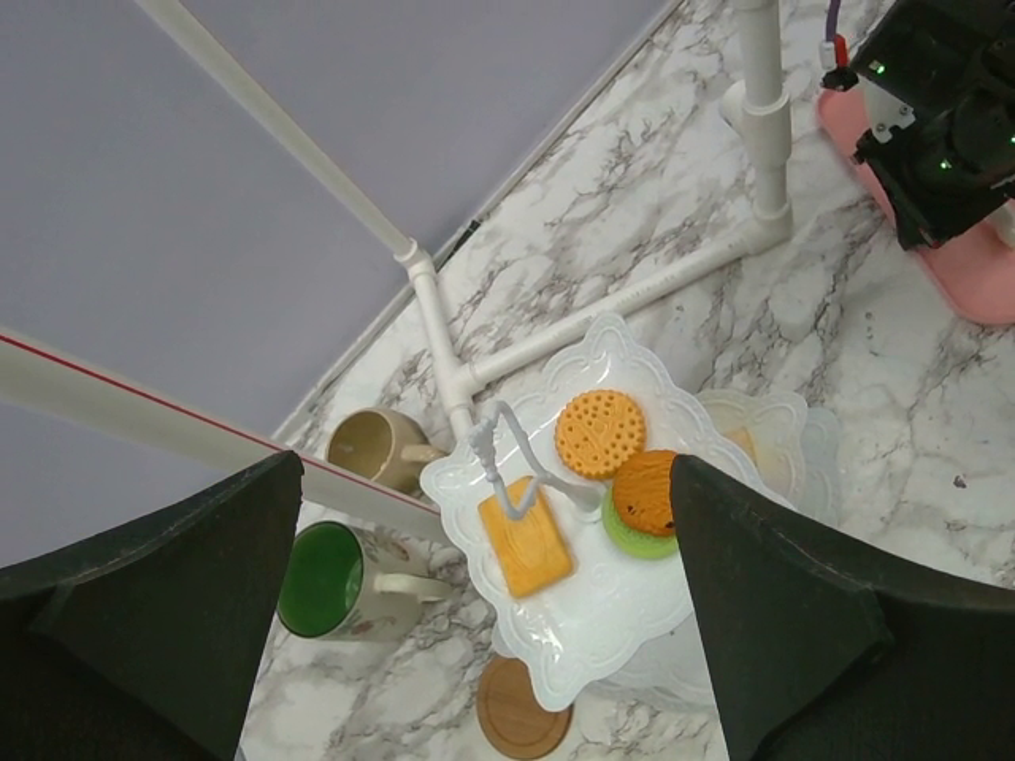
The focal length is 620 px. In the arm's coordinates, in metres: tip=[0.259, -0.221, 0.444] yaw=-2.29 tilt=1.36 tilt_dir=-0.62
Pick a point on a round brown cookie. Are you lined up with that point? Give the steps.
Round brown cookie: pixel (600, 427)
Where the gripper would land if it went straight down: (650, 578)
Gap right in the picture ≈ -0.016 m
Gap up in the picture ≈ 0.075 m
Picture right, in the arm's axes = (cos(yaw), sin(yaw)) = (cos(-2.29), sin(-2.29)) = (-0.659, -0.752)
Picture up, in the arm's axes = (-sin(yaw), cos(yaw)) = (0.752, -0.659)
Move = gap right × picture right + gap up × picture up = -0.016 × (-0.659, -0.752) + 0.075 × (0.752, -0.659) = (0.067, -0.037) m
New position = tip + move = (0.259, -0.221) + (0.067, -0.037) = (0.326, -0.258) m
Distance to move = √(0.067² + (-0.037)²) = 0.077 m
Lined up (within 0.02 m)? 0.077 ≥ 0.02, so no
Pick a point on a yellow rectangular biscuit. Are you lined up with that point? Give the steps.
Yellow rectangular biscuit: pixel (530, 547)
Where the gripper would land if it went straight down: (650, 578)
Gap right in the picture ≈ -0.059 m
Gap up in the picture ≈ 0.019 m
Picture right, in the arm's axes = (cos(yaw), sin(yaw)) = (cos(-2.29), sin(-2.29)) = (-0.659, -0.752)
Picture up, in the arm's axes = (-sin(yaw), cos(yaw)) = (0.752, -0.659)
Move = gap right × picture right + gap up × picture up = -0.059 × (-0.659, -0.752) + 0.019 × (0.752, -0.659) = (0.053, 0.032) m
New position = tip + move = (0.259, -0.221) + (0.053, 0.032) = (0.312, -0.189) m
Distance to move = √(0.053² + 0.032²) = 0.062 m
Lined up (within 0.02 m)? 0.062 ≥ 0.02, so no
